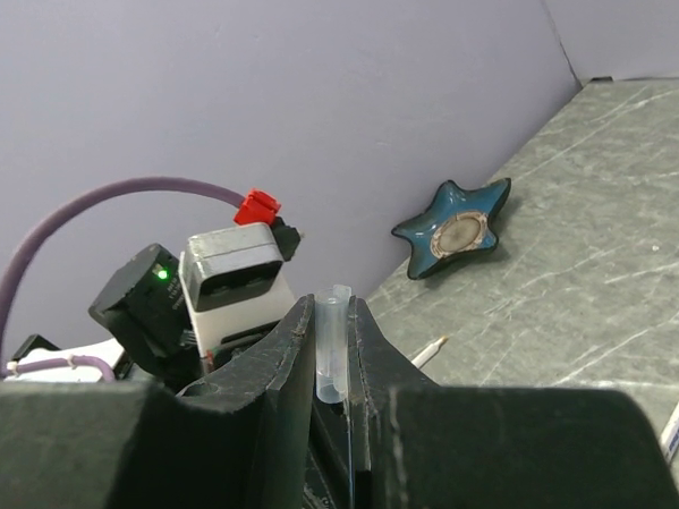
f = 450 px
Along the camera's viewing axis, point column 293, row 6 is 623 millimeters out.
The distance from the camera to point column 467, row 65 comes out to 744 millimeters.
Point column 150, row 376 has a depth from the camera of 311 millimeters.
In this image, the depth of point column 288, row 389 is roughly 82 millimeters.
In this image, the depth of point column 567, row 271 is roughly 555 millimeters.
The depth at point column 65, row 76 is 559 millimeters.
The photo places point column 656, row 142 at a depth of 601 millimeters.
